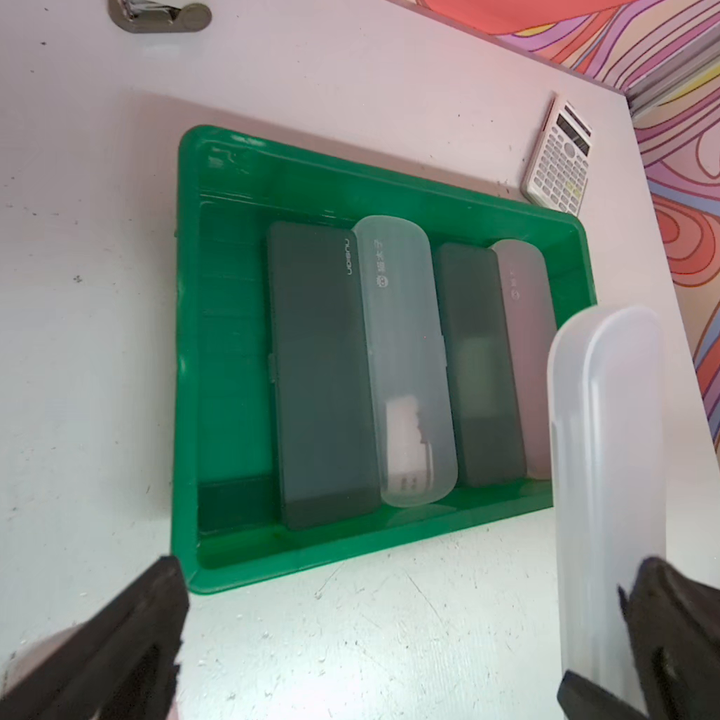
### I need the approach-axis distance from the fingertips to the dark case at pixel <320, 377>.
212 millimetres ahead.

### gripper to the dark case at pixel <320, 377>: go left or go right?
I'd say left.

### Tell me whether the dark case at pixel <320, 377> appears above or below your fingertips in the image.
In the image, the dark case at pixel <320, 377> is above the fingertips.

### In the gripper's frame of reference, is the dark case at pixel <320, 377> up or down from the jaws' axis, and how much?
It's 94 millimetres down in the gripper's frame.

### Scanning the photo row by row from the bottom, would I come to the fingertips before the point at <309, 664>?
No.

